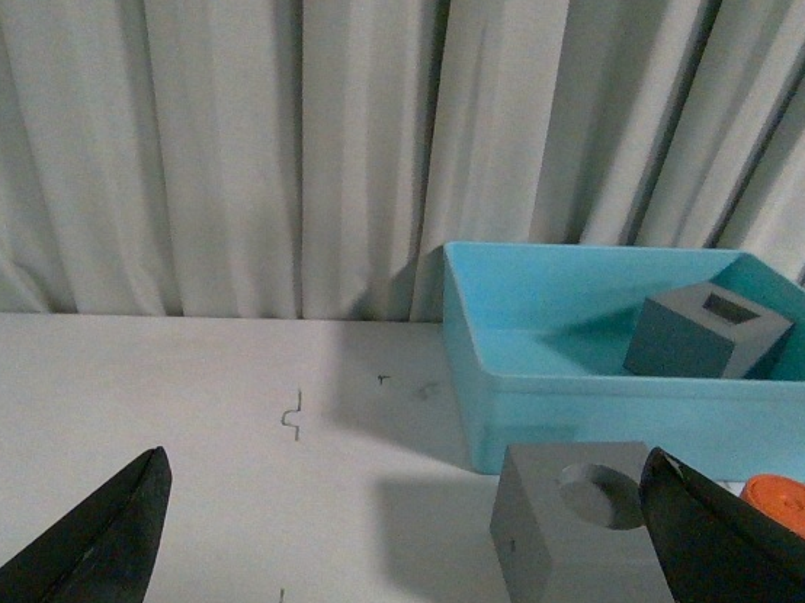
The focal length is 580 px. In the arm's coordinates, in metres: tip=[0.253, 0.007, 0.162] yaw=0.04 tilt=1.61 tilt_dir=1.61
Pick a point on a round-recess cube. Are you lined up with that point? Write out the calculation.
Round-recess cube: at (584, 561)
Where the gripper would land, going straight down: below the image
Gap right in the image ~ 0.123 m
Gap up in the image ~ 0.126 m
Image right, in the arm's axes = (cos(yaw), sin(yaw)) = (cos(0.04), sin(0.04)) = (0.999, 0.040)
Image up, in the arm's axes = (-sin(yaw), cos(yaw)) = (-0.040, 0.999)
Move = gap right * image right + gap up * image up = 0.123 * (0.999, 0.040) + 0.126 * (-0.040, 0.999) = (0.118, 0.131) m
Goal = tip + move = (0.253, 0.007) + (0.118, 0.131) = (0.371, 0.138) m
Distance to move = sqrt(0.118**2 + 0.131**2) = 0.176 m
Lined up (within 0.02 m)? 0.176 >= 0.02, so no
